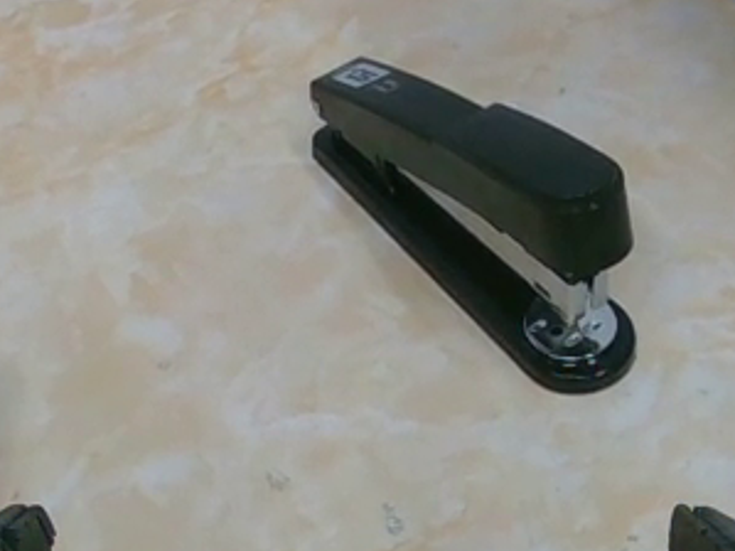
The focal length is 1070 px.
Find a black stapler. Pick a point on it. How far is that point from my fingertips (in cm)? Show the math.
Where the fingertips would meet: pixel (356, 535), depth: about 14.9 cm
Black stapler: pixel (480, 185), depth: about 30.8 cm
Ahead = object depth - fingertip depth = 30.8 - 14.9 = 15.9 cm
Right of the fingertips: about 3.6 cm
Down from the fingertips: about -8.0 cm
Distance = sqrt(ahead^2 + right^2 + down^2) = sqrt(15.9^2 + 3.6^2 + (-8.0)^2) = 18.2 cm
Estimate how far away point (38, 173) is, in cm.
42.2
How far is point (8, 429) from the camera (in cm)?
34.8
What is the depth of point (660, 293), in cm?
34.6
